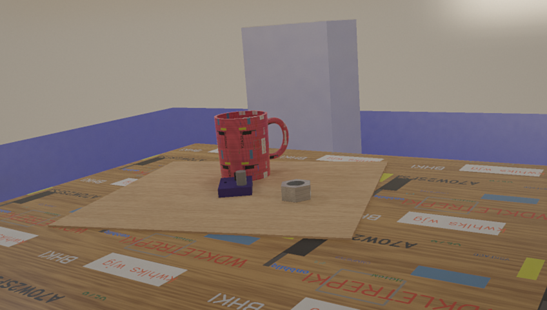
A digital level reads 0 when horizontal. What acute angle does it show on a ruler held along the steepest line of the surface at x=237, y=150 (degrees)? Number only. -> 89
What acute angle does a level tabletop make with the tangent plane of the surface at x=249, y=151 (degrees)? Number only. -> 89
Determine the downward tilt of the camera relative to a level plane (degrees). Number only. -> 12
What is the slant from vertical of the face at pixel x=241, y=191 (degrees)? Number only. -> 0
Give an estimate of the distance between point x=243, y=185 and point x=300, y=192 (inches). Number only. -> 3.7
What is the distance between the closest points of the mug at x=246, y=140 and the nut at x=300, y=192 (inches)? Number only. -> 4.0
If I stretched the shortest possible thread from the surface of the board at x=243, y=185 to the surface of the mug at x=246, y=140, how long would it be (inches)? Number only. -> 0.6
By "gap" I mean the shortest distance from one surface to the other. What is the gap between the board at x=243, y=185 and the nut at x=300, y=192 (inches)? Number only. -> 1.8
